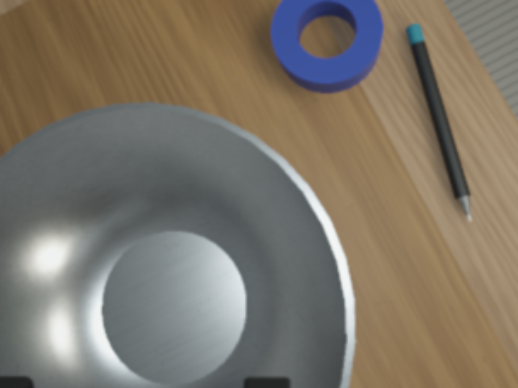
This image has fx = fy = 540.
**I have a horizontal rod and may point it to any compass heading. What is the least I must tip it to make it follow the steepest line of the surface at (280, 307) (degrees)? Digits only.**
39

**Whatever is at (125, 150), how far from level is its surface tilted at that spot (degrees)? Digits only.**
58

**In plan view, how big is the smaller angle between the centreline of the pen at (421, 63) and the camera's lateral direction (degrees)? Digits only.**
77

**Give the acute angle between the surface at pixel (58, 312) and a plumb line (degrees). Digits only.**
52

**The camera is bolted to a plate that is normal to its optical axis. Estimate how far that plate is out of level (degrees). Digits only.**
11

